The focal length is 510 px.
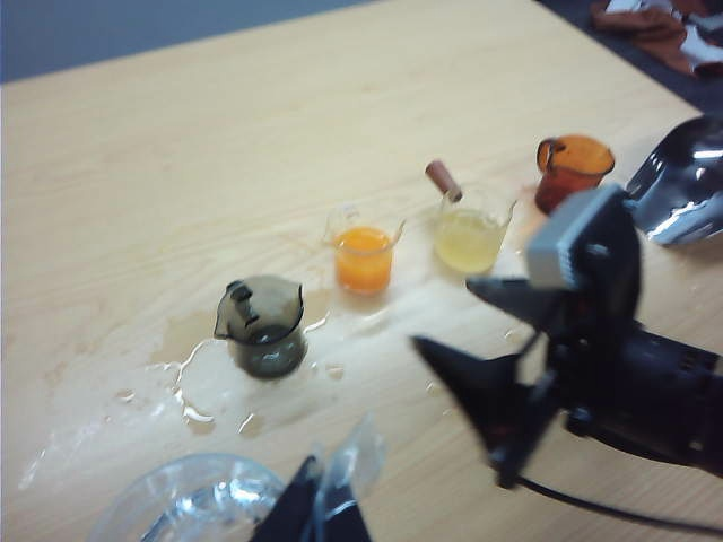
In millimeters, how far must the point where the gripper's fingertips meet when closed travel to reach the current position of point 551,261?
165

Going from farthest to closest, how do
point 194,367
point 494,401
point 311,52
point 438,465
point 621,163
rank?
point 311,52 → point 621,163 → point 194,367 → point 438,465 → point 494,401

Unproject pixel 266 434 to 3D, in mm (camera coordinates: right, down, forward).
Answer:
(-74, 115, 364)

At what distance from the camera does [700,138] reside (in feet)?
1.73

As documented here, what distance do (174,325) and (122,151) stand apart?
236 millimetres

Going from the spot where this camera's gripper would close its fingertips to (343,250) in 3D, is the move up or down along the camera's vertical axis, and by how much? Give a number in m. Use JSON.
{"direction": "up", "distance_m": 0.056}

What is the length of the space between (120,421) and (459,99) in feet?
1.64

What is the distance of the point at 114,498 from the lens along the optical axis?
33.5 centimetres

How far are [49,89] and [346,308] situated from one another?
46.9cm

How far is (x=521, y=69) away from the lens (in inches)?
26.46

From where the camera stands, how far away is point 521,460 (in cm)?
24.6

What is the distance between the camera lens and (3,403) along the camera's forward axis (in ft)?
1.22

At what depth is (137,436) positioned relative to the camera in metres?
0.36

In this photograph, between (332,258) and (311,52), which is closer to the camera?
(332,258)

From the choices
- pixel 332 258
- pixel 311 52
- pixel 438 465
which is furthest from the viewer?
pixel 311 52

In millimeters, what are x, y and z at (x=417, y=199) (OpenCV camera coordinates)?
(47, -74, 518)

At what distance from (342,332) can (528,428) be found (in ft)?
0.64

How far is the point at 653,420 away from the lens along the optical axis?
246 mm

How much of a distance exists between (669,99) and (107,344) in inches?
26.80

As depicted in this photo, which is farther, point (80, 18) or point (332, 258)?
point (80, 18)

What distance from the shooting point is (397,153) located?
0.56 m

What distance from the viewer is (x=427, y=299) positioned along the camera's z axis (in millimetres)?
442

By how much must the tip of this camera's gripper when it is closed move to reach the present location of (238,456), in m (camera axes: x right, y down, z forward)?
(-0.081, 0.089, 0.258)

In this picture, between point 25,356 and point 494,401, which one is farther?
point 25,356

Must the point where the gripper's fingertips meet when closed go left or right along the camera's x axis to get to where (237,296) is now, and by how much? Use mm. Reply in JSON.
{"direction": "left", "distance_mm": 89}

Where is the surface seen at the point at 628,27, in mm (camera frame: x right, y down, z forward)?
(945, -899, 1890)

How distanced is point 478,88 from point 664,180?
245mm
